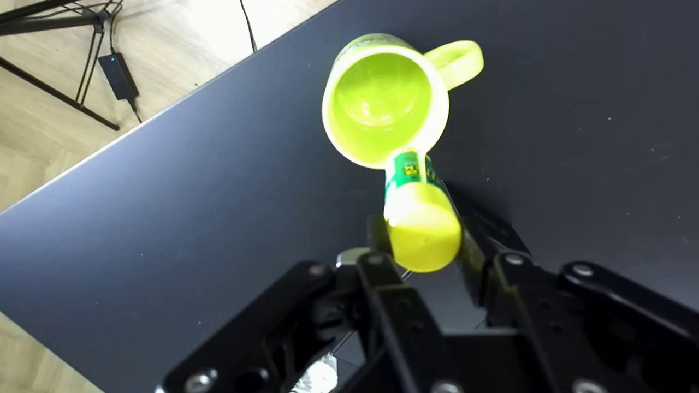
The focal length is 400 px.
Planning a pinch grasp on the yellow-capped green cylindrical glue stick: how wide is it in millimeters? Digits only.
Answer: 27
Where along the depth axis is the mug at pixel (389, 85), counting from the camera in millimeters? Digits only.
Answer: 340
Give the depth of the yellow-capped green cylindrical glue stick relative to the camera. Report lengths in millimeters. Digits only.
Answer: 156
